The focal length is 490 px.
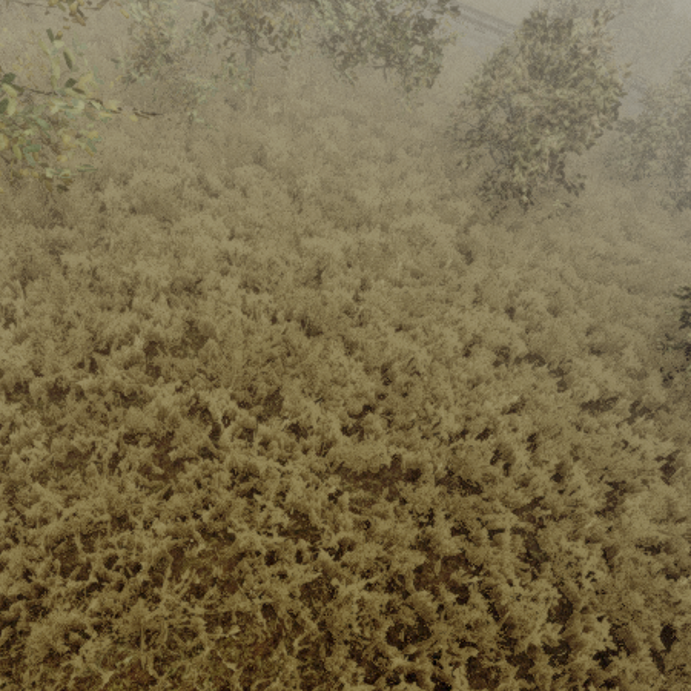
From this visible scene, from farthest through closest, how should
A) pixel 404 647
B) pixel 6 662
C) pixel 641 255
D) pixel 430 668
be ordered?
pixel 641 255, pixel 404 647, pixel 430 668, pixel 6 662

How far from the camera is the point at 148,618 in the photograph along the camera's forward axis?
4.23 m

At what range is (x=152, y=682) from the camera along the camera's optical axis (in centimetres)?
436

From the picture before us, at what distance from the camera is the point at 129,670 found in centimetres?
437

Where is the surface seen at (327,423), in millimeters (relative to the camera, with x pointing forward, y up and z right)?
(6485, -1057, -242)

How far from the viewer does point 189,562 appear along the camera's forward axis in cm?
517

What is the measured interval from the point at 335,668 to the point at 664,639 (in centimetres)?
452

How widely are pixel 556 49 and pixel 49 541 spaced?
12.3m

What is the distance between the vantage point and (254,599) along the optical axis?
4627mm

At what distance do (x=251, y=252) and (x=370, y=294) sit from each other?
6.97 feet

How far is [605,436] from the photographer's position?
7959mm

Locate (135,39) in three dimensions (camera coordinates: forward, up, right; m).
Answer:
(9.86, 5.82, -4.04)

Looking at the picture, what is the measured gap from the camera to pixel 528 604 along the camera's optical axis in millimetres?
5484

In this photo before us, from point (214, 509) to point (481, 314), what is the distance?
562 cm

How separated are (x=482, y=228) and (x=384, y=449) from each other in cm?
664

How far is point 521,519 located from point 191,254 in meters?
6.44

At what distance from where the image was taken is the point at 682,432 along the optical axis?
807cm

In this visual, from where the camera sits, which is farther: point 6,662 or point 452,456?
point 452,456

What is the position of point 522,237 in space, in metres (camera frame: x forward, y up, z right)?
(11.42, 2.36, 3.95)

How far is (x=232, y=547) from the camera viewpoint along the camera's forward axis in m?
5.18

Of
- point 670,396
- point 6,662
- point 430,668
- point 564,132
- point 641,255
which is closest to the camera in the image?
point 6,662

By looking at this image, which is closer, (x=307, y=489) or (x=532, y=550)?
(x=307, y=489)

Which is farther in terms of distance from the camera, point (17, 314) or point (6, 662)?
point (17, 314)
